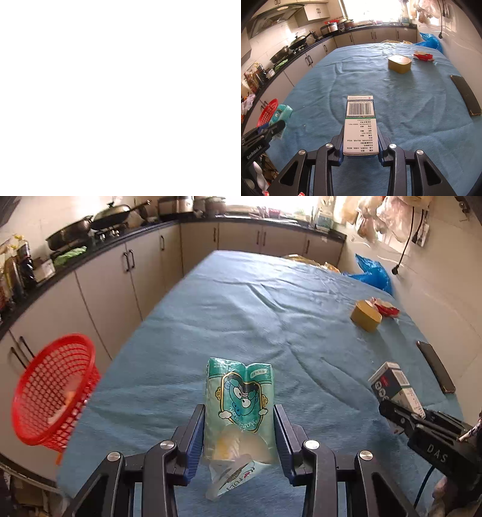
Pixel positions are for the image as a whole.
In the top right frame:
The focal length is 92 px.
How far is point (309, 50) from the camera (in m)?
0.934
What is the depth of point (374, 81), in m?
0.230
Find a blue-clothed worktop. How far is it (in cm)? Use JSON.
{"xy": [406, 98], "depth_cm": 17.6}
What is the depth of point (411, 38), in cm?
101.0
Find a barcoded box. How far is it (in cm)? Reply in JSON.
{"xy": [360, 125], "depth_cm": 9.4}
